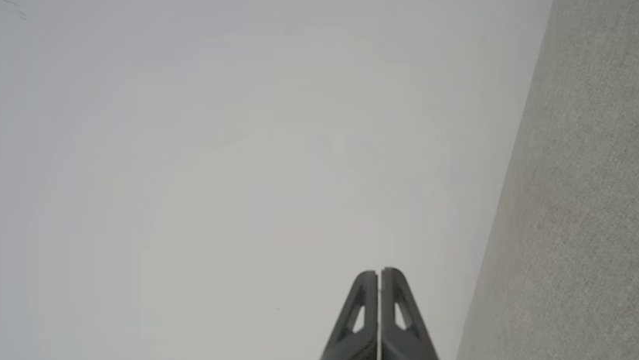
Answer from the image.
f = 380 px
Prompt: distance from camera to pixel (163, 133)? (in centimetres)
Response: 54

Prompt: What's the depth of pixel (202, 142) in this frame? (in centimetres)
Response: 54

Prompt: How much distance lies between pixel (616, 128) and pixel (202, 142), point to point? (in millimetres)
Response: 468

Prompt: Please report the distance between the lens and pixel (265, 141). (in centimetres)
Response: 53

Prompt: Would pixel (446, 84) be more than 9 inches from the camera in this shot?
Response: Yes

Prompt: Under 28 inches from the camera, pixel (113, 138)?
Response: Yes

